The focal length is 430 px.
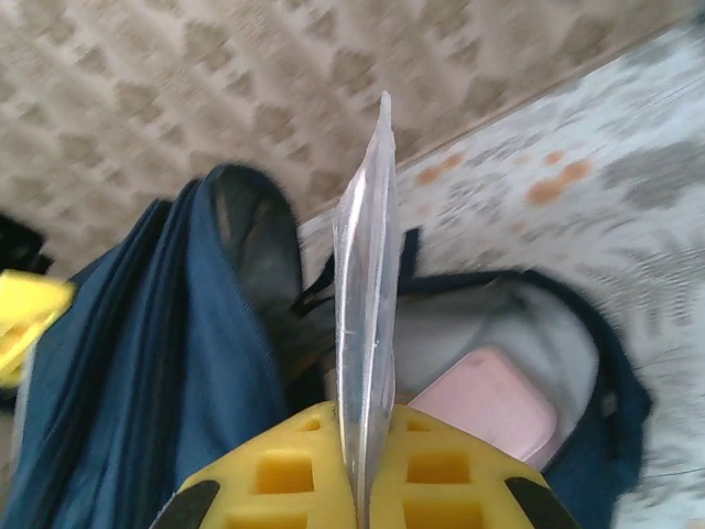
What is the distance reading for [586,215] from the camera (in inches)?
17.50

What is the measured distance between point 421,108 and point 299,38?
0.20m

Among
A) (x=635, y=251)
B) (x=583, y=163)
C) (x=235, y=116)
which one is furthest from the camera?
(x=235, y=116)

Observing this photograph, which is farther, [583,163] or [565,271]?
[583,163]

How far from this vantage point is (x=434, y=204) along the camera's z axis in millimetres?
585

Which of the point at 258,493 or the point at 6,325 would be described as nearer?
the point at 258,493

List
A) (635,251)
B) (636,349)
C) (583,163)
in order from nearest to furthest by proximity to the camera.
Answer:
1. (636,349)
2. (635,251)
3. (583,163)

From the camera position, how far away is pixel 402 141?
26.50 inches

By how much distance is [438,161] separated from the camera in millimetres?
634

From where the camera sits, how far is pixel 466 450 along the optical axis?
7.0cm

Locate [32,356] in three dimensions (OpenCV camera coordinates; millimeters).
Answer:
(-175, 50, 230)

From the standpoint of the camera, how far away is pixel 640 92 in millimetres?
497

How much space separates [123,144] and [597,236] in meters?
0.67

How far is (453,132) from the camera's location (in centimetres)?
66.2

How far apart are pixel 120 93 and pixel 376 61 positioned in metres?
0.36

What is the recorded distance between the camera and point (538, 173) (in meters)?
0.51

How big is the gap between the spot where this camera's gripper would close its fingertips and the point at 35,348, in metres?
0.22

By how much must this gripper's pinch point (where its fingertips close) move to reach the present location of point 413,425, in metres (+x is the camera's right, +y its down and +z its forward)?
(0.010, -0.005, -0.013)

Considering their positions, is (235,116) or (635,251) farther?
(235,116)

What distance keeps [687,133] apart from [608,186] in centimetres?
9.0

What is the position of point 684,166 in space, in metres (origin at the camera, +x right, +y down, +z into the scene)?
(0.320, -0.095, 0.413)

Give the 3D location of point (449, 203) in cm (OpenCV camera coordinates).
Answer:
(12.5, -8.0, 56.9)

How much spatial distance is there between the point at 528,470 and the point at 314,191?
0.70 metres

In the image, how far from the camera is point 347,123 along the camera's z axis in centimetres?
64.9

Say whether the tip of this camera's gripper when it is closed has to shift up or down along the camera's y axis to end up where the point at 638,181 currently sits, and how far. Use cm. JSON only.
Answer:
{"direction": "up", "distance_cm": 12.0}

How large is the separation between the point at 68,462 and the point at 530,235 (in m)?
0.44

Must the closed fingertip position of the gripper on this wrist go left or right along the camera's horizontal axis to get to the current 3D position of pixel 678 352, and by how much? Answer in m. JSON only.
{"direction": "right", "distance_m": 0.249}
